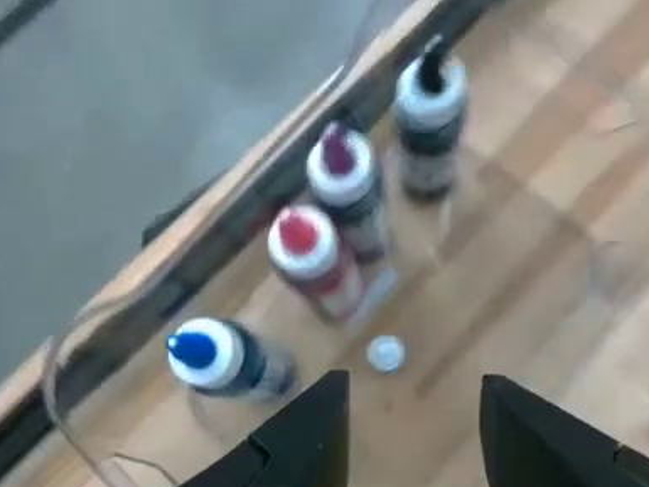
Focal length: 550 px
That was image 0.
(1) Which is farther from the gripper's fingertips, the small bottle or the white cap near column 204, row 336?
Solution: The small bottle
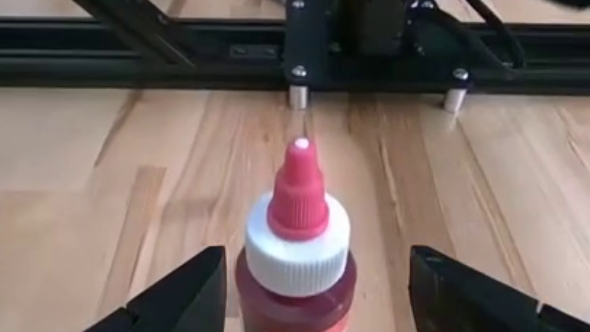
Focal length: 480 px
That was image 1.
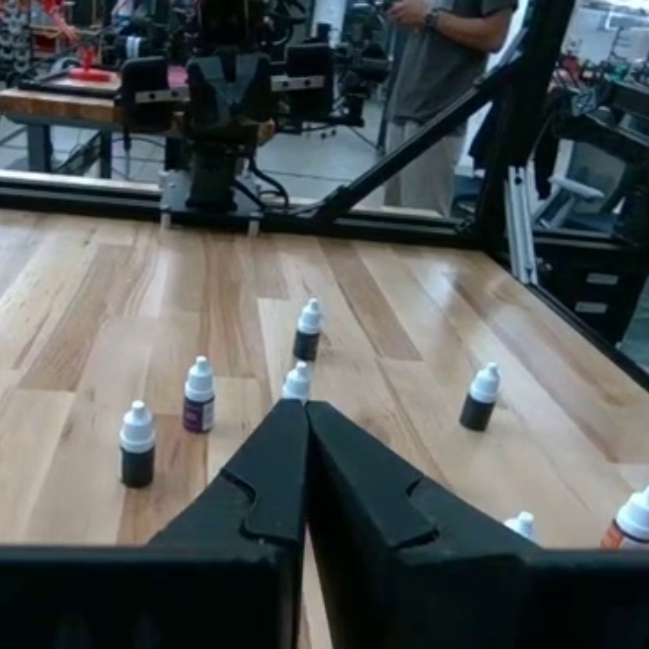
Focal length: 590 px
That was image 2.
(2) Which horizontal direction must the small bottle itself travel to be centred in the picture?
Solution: Right
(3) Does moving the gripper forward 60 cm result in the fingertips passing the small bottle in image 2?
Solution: Yes
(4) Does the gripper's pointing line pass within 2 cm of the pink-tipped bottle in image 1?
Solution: Yes
